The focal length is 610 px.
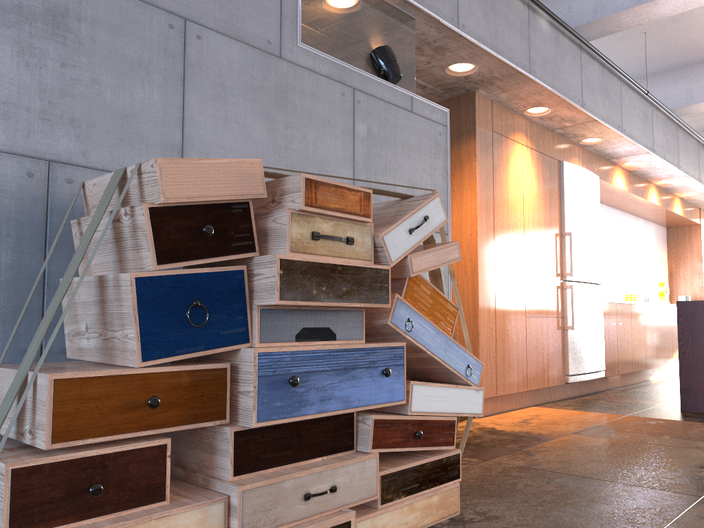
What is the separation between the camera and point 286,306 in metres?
1.94

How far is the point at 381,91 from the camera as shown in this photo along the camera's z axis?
3427 mm

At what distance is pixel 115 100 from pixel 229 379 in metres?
1.21

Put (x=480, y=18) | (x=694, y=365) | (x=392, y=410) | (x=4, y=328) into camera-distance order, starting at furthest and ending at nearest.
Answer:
1. (x=694, y=365)
2. (x=480, y=18)
3. (x=392, y=410)
4. (x=4, y=328)

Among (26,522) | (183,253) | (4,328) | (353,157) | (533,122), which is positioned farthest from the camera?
(533,122)

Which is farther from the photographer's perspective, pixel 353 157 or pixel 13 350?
pixel 353 157

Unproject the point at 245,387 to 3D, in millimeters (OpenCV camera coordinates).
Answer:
(-389, 324, 1792)

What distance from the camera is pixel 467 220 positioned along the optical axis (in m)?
5.09

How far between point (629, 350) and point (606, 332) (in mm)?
747

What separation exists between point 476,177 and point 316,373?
3.46 m

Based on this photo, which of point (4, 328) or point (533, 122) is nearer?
point (4, 328)

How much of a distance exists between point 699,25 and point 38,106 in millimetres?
6801

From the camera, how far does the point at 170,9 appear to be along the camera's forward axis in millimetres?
2456

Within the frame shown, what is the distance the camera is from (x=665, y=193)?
8933 millimetres

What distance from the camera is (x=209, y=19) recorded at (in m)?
2.59

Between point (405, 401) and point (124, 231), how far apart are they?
3.81 feet

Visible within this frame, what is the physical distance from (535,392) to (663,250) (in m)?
6.04

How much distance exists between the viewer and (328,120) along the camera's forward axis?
310 cm

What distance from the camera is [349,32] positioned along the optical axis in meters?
3.41

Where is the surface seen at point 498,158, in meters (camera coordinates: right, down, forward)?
(1.06, -1.04, 5.34)

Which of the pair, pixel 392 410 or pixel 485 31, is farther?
pixel 485 31

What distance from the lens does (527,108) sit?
218 inches

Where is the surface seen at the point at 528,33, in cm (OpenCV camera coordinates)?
(119, -193, 482)
